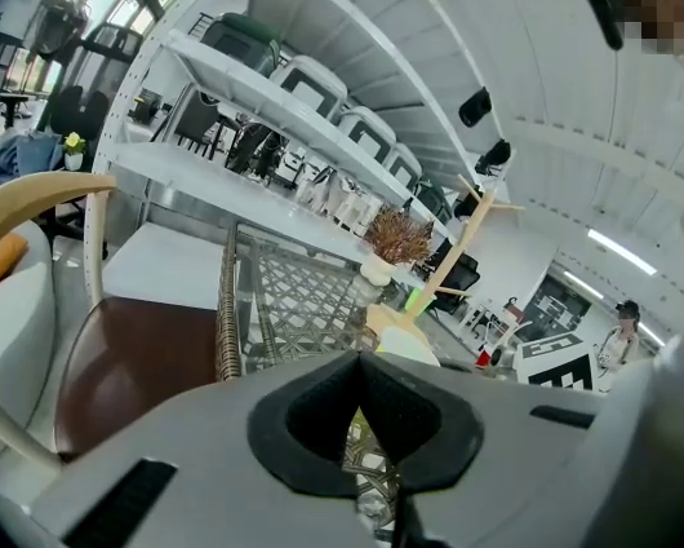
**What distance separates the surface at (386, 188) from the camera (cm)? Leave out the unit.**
87.5

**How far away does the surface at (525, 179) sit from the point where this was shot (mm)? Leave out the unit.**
2161

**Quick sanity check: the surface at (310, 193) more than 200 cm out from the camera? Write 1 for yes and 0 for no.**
1

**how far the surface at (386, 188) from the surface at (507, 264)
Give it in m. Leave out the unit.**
4.246

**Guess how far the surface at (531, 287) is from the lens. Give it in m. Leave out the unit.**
3.101

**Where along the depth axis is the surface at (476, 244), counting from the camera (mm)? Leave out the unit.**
3933

